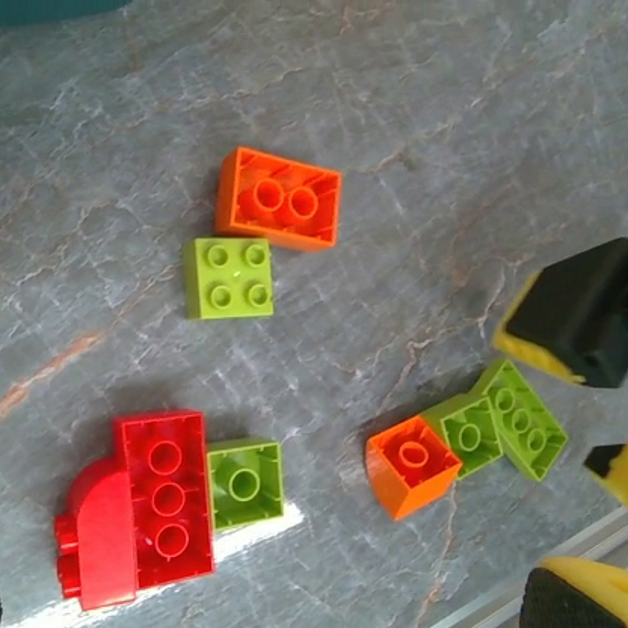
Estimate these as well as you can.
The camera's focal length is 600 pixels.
Question: After mirroring the image top-to-bottom, is the orange cube at column 412, row 468 on the right or left side?
Answer: right

Question: To slide the green block at column 227, row 270 toward the orange cube at column 412, row 468, which way should I push it, right or left, from the camera's view?
Answer: right

Question: Measuring in pixels up from the bottom edge of the photo, is the green block at column 227, row 270 at a lesser height than the orange cube at column 412, row 468?
Answer: no

Question: A graduated filter darkens the photo progressively toward its bottom edge. Which of the green block at column 227, row 270 or the orange cube at column 412, row 468 gets darkened more?
Answer: the orange cube

